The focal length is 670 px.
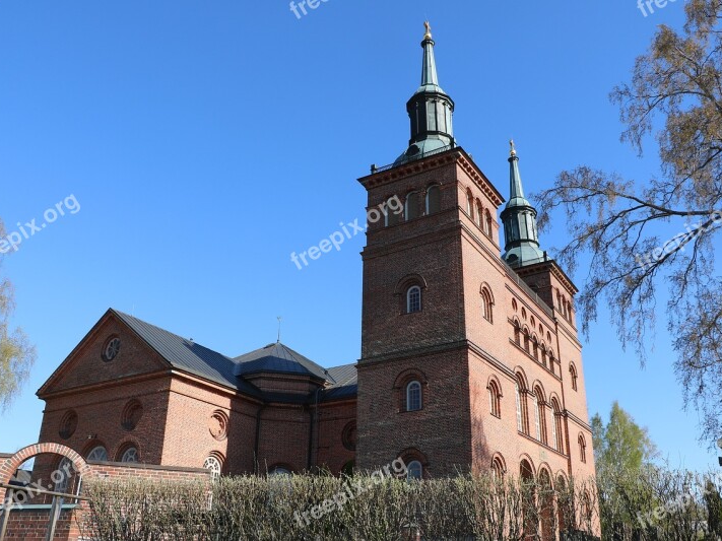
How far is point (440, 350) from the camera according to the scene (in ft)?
78.4

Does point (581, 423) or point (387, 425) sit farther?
point (581, 423)

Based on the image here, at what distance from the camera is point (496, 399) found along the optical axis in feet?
82.5

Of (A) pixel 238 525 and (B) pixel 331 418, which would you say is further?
(B) pixel 331 418

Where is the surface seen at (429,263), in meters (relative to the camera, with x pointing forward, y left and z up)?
(25.84, -2.62, 0.27)

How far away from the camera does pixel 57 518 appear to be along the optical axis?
16.2 metres

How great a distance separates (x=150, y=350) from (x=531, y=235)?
22.2 meters

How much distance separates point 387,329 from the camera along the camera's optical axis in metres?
25.7

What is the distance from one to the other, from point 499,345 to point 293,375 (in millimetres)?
10424

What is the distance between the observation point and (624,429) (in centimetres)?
5296

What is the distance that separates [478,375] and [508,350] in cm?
418

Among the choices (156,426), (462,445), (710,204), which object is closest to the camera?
(710,204)

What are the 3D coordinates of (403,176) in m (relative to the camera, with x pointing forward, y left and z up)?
(28.20, -1.79, 3.96)

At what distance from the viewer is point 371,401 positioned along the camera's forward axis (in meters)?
25.0

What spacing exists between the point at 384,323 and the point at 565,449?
1253cm

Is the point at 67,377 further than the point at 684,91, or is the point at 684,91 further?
the point at 67,377

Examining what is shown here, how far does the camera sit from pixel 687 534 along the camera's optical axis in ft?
40.0

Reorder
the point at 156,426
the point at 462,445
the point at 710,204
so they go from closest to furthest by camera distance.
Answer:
the point at 710,204, the point at 462,445, the point at 156,426

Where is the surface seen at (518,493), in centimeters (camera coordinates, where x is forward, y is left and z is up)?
(1564, -367, -521)

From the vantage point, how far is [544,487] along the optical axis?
16.3m

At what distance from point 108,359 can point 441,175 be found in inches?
653

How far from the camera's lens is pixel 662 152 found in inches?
556

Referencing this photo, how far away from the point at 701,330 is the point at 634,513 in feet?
12.3
